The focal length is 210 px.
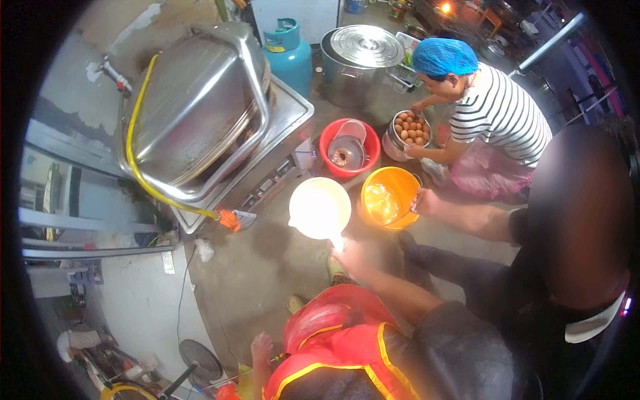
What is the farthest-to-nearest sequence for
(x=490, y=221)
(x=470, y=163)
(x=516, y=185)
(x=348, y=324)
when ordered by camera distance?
(x=470, y=163)
(x=516, y=185)
(x=490, y=221)
(x=348, y=324)

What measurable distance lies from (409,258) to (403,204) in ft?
1.227

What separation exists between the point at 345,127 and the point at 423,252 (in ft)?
2.854

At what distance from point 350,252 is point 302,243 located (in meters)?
0.758

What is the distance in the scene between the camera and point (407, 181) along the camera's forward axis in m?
1.014

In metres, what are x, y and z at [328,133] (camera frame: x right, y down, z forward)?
(-0.023, -0.384, 1.082)

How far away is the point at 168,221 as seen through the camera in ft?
3.647

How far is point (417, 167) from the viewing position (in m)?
1.411

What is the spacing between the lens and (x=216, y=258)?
121.1cm

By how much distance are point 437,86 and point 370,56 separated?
691 mm

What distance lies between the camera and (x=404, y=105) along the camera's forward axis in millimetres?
1436

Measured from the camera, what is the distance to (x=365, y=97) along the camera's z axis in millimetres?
1374

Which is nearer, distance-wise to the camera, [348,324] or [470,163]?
[348,324]

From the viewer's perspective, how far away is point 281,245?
1214 millimetres

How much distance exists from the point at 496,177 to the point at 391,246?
782mm

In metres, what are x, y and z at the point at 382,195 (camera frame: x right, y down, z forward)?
(0.313, -0.044, 1.278)

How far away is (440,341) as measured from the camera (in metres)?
0.175

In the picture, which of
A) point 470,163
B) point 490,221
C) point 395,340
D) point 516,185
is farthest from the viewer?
point 470,163

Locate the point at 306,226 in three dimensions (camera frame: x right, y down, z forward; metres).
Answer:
(-0.069, 0.061, 0.524)

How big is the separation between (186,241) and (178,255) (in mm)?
154

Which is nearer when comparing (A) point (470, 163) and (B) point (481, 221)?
(B) point (481, 221)

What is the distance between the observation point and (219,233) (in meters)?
1.210

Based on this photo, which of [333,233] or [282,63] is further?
[282,63]
